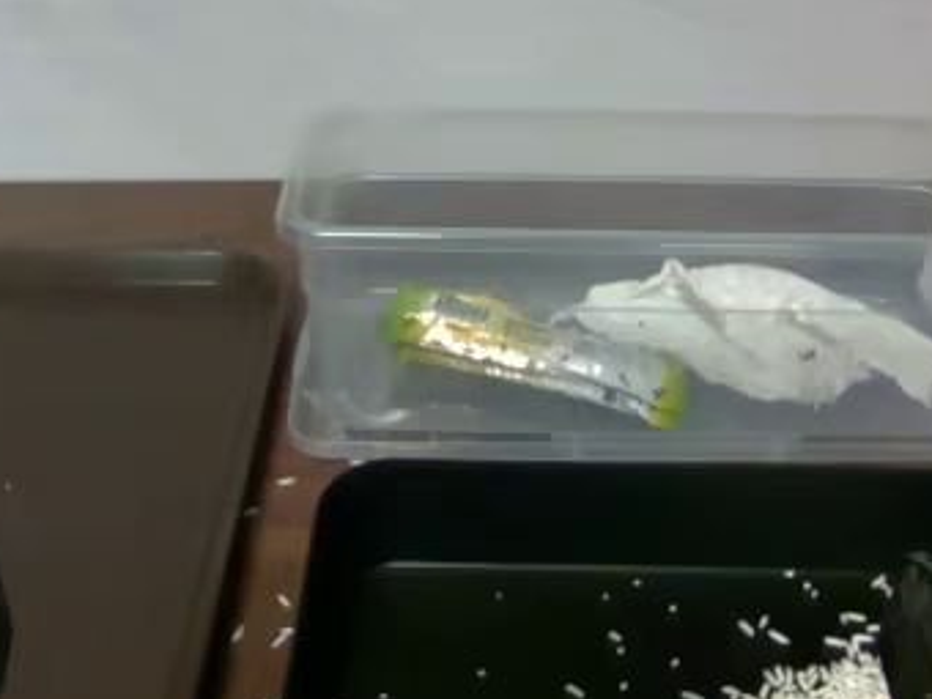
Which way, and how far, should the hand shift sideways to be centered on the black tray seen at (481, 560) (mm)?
16 millimetres to the right
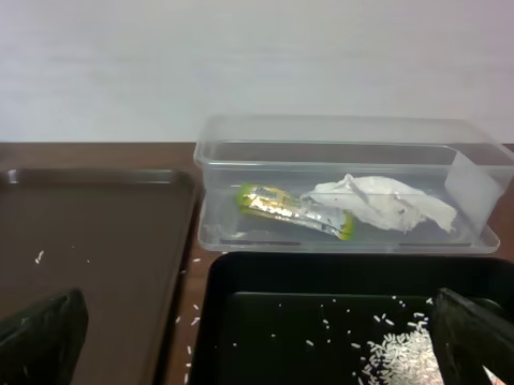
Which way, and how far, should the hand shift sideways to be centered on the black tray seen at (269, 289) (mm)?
14 millimetres to the right
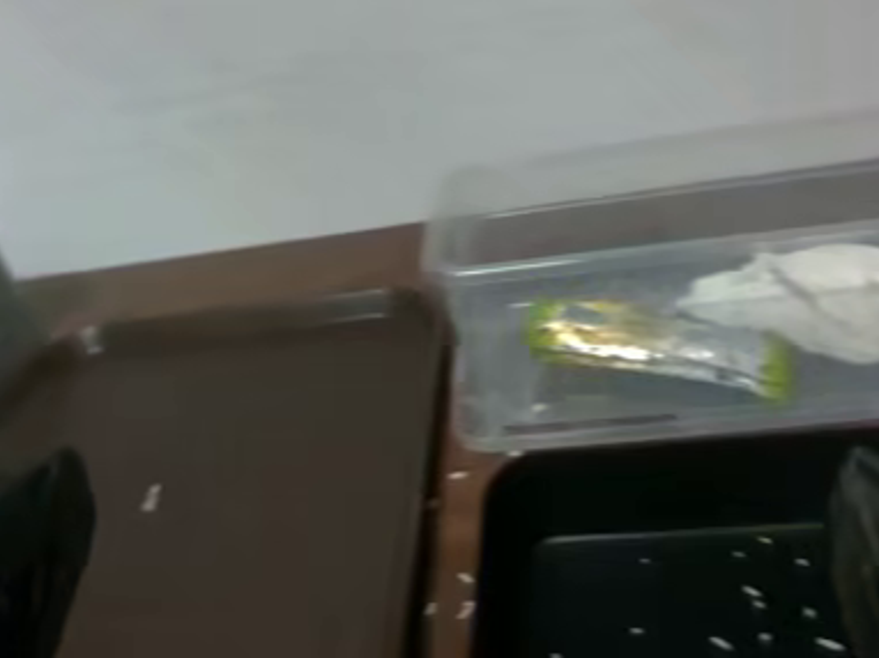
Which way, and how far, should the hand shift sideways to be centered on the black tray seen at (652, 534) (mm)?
84 millimetres to the right
